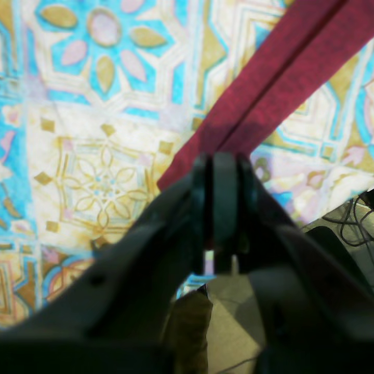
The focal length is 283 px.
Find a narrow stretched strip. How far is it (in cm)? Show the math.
Pixel: (294, 68)
Edges: (251, 58), (297, 107)
Apparent size = √((297 − 251)² + (107 − 58)²) = 67 px
True size ≈ 3.5 cm
Distance = focal length × true size ÷ apparent size = 283 × 3.5 ÷ 67 = 14.8 cm
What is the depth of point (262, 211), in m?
0.09
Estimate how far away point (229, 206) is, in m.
0.09
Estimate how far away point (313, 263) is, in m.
0.07
